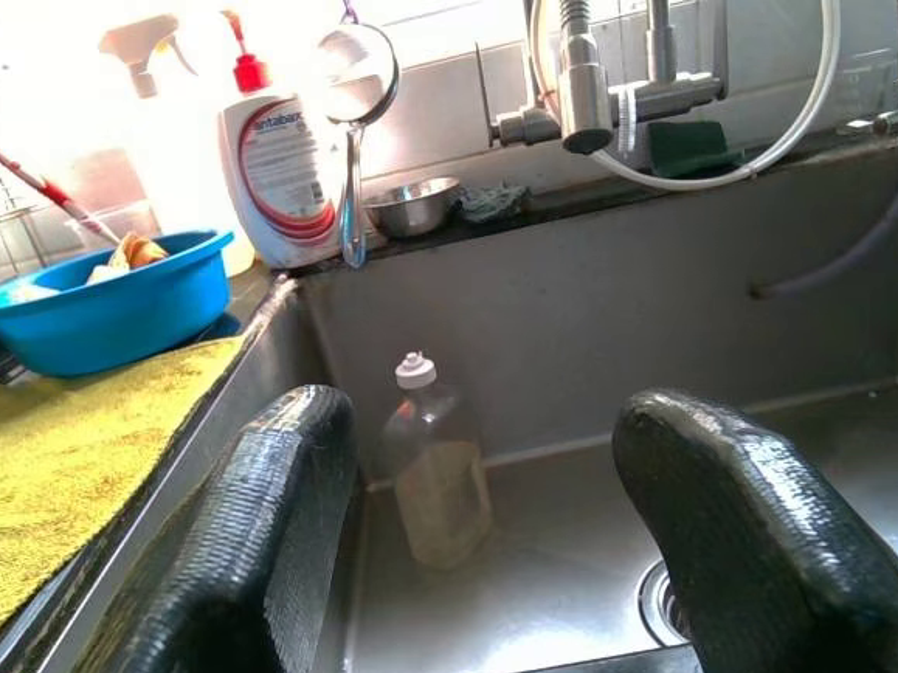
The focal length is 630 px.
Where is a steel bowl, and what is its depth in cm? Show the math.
Position in the image: (410, 210)
Edge pixels: (371, 220), (457, 199)
Size in the image = √((457 − 371)² + (220 − 199)²) = 89 px
Physical size ≈ 7.2 cm
Distance from the camera = focal length × physical size / size in the image = 630 × 7.2 / 89 = 51.0 cm
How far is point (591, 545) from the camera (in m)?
0.495
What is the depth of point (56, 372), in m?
0.372
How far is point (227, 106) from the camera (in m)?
0.471
